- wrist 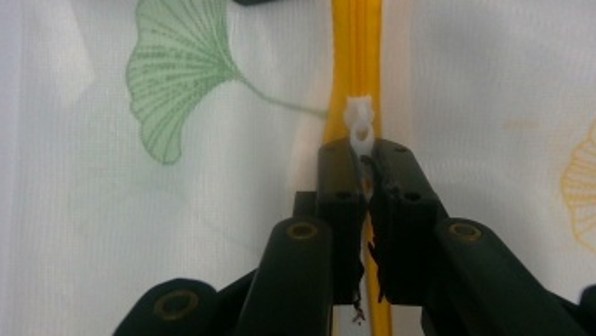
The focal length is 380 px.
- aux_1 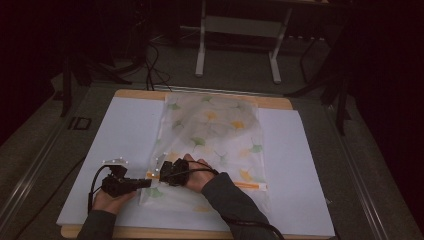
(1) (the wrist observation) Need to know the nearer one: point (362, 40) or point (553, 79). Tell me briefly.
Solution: Should be point (362, 40).
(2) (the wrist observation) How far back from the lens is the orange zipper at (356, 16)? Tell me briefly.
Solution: Its depth is about 4 inches.
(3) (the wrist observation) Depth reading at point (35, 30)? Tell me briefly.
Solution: The depth is 4 inches.
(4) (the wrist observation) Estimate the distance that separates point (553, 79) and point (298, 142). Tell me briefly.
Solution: roughly 3 inches
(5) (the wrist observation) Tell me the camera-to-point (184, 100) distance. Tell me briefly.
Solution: 4 inches, roughly.
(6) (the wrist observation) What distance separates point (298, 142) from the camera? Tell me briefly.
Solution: That's 4 inches.
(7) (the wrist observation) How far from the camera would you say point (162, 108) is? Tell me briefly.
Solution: Maybe 4 inches.
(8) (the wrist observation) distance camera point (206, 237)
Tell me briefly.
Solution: It's about 4 inches away.
